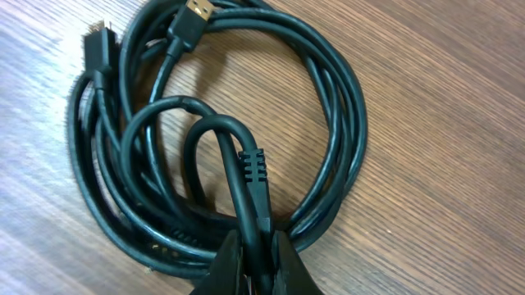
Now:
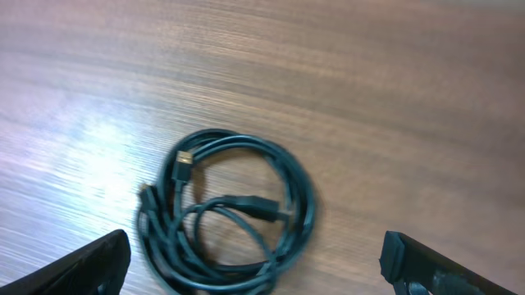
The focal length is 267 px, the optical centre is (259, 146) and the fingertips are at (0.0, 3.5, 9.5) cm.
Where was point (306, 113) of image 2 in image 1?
[399, 29]
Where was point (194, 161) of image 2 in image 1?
[211, 25]
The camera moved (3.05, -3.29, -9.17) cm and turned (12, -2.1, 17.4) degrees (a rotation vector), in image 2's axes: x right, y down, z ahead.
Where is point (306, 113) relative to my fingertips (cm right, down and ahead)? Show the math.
Same point in image 1: (399, 29)
Lens distortion: small
Without the rotation = (399, 29) rotated by (-12, 2.1, -17.4) degrees = (369, 54)
Disparity in x = 369 - 306 = 63 px
Pixels from centre = 369 - 259 = 110 px
Depth = (focal length * move right - pixels from centre * move ahead) / disparity = (267 * 3.05 - 110 * (-9.17)) / 63 = (814.35 - (-1008.7)) / 63 = 1823.05 / 63 = 28.9 cm
Right of the camera = (x - centre x) * depth / focal length = (306 - 259) * 28.9 / 267 = 5.1 cm
Down from the camera = (y - centre y) * depth / focal length = (113 - 146) * 28.9 / 267 = -3.6 cm
From the fingertips = (right, down, depth) - fingertips = (5.1, -3.6, 28.9) - (0.0, 3.5, 9.5) = (5.1, -7.1, 19.4) cm
Between the fingers? no
